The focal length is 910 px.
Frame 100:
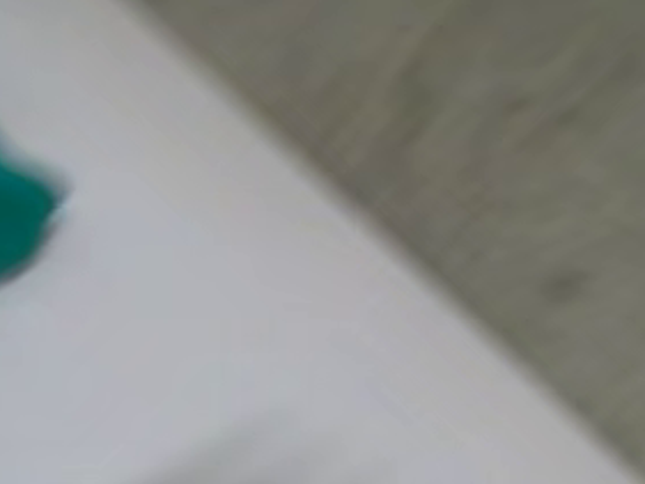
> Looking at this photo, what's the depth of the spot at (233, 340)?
about 18.7in
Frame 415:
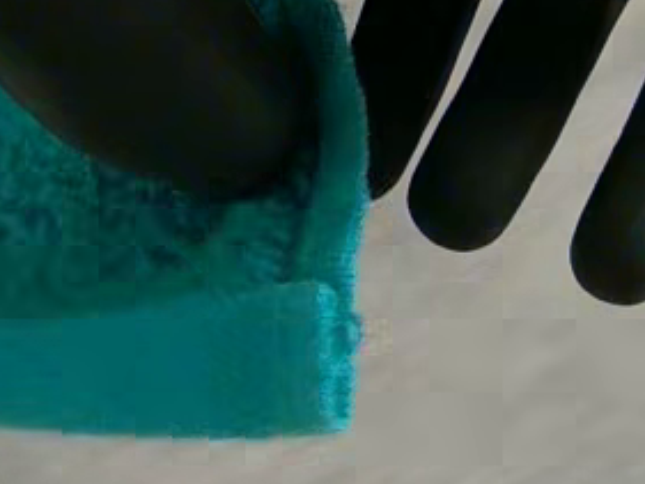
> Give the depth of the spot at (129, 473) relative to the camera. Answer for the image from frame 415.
about 22.1in
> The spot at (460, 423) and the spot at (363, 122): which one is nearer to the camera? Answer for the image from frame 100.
the spot at (460, 423)
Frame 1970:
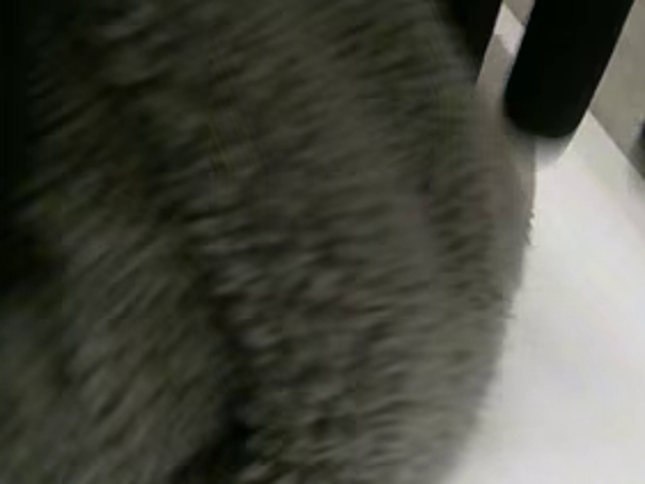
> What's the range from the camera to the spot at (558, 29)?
about 5.7in
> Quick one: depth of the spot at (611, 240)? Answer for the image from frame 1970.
about 17.3in
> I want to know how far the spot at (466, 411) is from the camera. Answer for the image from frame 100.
about 22.5in
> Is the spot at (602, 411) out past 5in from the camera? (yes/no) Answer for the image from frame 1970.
yes
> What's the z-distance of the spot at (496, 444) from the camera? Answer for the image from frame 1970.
about 8.2in
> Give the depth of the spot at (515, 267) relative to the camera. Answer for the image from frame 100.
about 26.9in
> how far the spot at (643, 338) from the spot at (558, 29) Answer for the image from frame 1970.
about 9.7in
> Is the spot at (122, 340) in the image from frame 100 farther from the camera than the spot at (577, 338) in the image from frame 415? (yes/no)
no
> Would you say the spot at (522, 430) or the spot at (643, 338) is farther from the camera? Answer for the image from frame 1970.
the spot at (643, 338)
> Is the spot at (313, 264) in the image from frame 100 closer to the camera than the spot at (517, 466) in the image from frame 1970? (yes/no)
no
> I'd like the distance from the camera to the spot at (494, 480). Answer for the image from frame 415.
about 22.9in
